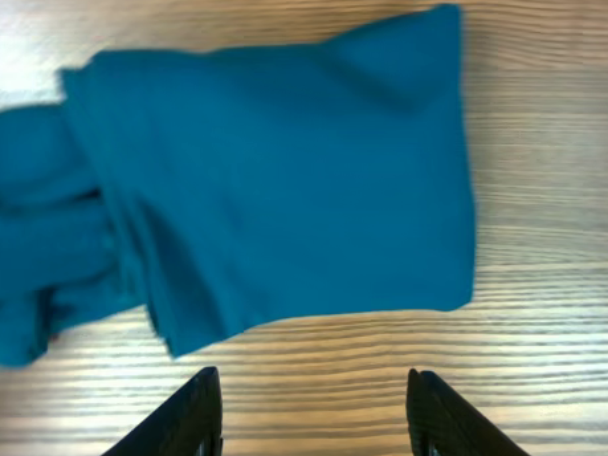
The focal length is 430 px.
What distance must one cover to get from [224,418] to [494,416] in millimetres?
195

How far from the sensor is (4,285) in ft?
0.830

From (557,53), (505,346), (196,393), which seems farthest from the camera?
(505,346)

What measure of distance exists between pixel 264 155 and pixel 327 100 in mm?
43

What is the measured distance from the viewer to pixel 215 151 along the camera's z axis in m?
0.229

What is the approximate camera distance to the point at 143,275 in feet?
0.856

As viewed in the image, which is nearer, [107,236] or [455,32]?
[455,32]

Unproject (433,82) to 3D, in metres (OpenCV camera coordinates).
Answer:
(0.070, -0.078, 0.226)

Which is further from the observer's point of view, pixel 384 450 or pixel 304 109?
pixel 384 450

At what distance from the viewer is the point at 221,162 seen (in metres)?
0.231

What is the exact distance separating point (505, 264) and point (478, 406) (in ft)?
0.352

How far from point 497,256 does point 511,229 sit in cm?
1.9

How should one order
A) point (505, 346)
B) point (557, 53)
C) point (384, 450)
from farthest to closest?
point (384, 450) → point (505, 346) → point (557, 53)

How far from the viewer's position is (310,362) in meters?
0.295

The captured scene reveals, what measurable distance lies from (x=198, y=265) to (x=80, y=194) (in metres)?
0.079

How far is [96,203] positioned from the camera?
255 mm

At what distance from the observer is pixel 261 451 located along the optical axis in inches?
12.40

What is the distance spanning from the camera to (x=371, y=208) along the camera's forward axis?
0.776 ft

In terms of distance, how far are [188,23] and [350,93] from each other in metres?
0.103

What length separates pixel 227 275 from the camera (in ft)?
0.866

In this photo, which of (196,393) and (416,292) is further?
(416,292)

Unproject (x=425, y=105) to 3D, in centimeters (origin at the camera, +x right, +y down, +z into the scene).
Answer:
(6.4, -6.5, 22.3)

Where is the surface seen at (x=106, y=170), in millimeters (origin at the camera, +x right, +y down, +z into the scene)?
(-109, -32, 243)
